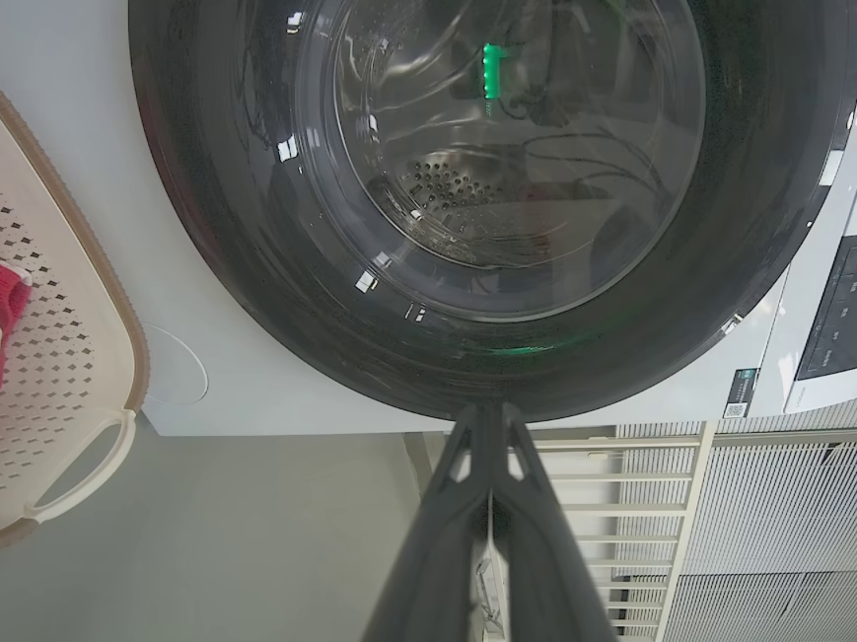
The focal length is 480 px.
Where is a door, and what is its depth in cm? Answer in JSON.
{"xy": [744, 250], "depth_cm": 34.3}
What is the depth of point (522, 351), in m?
0.406
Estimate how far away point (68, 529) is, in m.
0.435
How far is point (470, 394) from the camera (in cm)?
41.6
